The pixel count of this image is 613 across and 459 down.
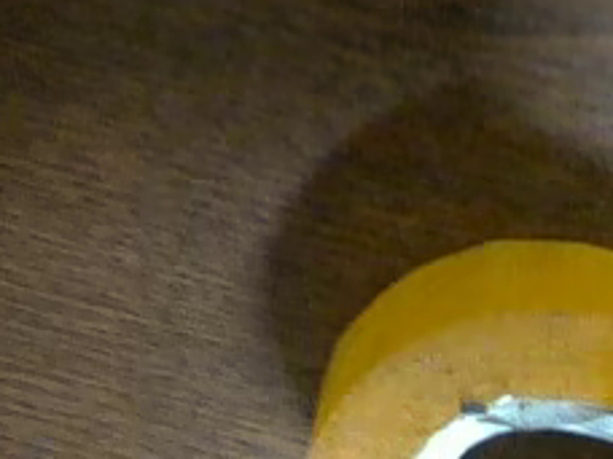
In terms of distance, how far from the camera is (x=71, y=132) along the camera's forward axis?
0.345 ft

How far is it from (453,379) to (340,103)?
0.109 feet

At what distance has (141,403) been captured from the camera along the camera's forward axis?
4.64 inches

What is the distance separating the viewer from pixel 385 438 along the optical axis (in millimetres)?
93

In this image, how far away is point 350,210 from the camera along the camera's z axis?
0.341ft

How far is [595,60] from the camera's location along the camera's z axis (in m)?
0.094

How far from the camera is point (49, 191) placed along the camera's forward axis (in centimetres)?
10.8

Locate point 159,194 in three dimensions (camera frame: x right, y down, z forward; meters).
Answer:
(-0.018, -0.004, 0.107)

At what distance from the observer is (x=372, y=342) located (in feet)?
0.323

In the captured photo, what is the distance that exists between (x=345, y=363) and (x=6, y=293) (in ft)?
0.153

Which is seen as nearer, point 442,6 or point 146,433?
point 442,6

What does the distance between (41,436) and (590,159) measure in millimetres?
82

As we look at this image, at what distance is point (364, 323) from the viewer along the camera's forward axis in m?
0.105

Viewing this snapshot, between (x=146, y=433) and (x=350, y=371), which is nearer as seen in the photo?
(x=350, y=371)

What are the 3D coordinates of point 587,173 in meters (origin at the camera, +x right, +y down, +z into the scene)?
(0.032, -0.006, 0.099)

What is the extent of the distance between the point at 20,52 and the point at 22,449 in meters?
0.057

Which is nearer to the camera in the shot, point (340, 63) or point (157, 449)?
point (340, 63)

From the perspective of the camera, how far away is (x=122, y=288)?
4.41 inches

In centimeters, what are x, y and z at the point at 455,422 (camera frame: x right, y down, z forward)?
(1.6, 2.0, 9.1)

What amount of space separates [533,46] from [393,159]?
0.020 m

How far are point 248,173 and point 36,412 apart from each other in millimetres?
47
